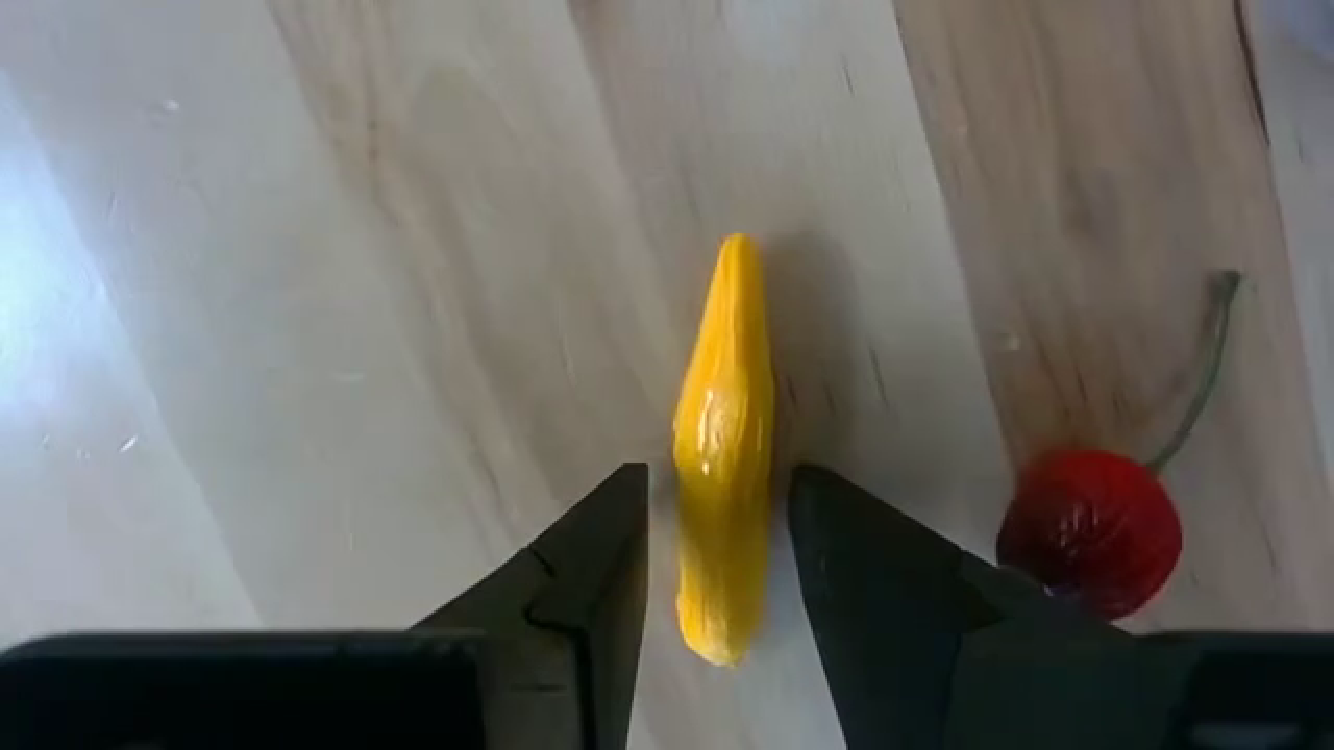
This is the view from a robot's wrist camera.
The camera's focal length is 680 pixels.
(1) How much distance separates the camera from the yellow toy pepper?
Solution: approx. 9.6 centimetres
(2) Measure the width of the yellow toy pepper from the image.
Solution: approx. 1.4 centimetres
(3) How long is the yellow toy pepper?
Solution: approx. 6.6 centimetres
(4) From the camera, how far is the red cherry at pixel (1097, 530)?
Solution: approx. 9.3 centimetres
